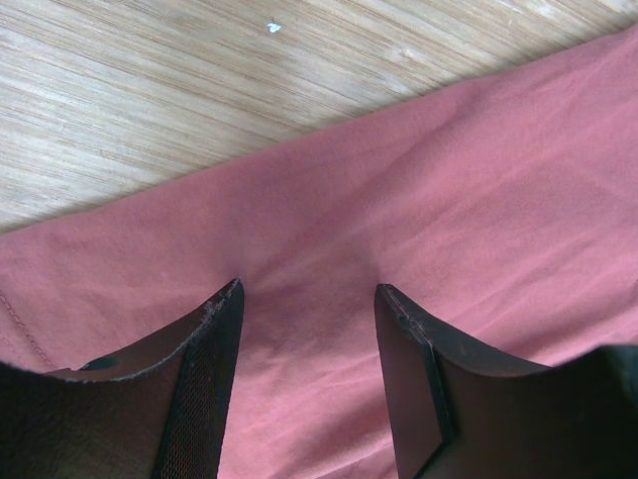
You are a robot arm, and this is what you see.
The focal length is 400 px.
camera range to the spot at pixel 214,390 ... 0.103m
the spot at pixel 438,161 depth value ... 0.150m
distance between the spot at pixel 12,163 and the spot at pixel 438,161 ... 0.146m
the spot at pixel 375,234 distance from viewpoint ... 0.156m
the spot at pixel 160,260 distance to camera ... 0.146m
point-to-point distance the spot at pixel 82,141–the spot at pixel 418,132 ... 0.114m
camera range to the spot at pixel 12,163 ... 0.126m
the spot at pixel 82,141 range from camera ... 0.128m
